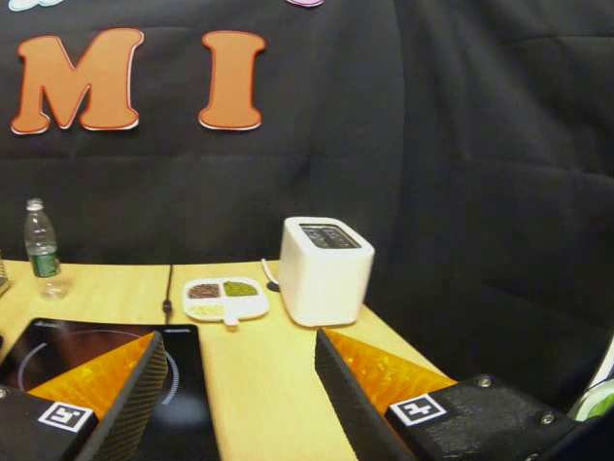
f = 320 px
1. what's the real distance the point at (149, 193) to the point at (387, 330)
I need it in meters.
0.667 meters
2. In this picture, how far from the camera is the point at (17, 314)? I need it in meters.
0.378 meters
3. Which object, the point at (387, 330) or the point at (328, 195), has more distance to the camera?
The point at (328, 195)
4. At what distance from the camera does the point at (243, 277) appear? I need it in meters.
0.695 meters
